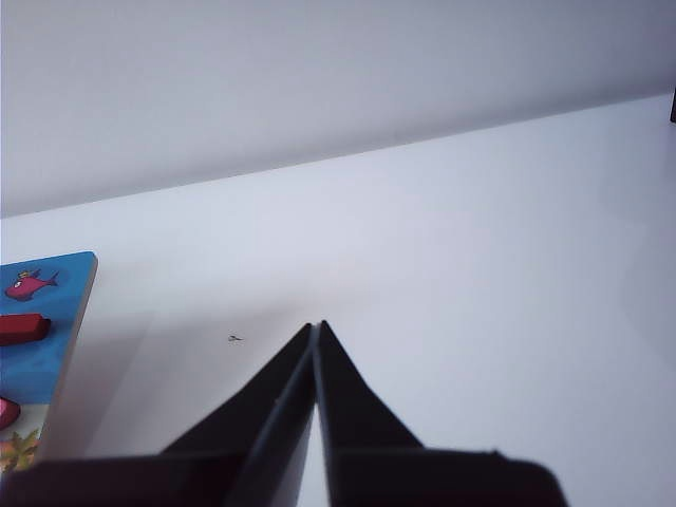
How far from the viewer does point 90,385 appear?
0.984 feet

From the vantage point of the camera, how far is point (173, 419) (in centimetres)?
26.4

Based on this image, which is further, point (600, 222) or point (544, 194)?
point (544, 194)

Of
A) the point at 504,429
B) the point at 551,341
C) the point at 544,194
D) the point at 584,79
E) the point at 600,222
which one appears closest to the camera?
the point at 504,429

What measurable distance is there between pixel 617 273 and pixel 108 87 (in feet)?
1.713

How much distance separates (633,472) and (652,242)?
188 mm

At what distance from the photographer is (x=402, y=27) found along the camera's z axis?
0.526 metres

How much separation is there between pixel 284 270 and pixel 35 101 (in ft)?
1.230

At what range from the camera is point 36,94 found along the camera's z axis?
52.4cm

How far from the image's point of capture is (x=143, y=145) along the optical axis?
22.26 inches

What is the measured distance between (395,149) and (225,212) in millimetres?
212

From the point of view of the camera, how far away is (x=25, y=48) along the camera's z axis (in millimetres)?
499

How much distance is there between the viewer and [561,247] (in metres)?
0.341

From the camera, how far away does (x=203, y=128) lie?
0.563 meters

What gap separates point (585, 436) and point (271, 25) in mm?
475

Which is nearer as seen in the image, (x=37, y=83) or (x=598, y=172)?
(x=598, y=172)

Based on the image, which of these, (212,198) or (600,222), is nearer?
(600,222)

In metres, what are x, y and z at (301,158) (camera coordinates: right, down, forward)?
(-0.053, -0.115, 0.595)

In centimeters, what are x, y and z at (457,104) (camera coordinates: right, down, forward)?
(13.7, -17.8, 57.9)

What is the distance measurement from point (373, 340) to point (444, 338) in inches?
1.65

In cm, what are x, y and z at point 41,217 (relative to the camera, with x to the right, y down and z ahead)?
(-34.8, -4.0, 55.6)

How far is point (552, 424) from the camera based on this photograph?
8.76 inches

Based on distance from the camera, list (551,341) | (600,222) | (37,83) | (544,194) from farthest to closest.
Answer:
(37,83), (544,194), (600,222), (551,341)
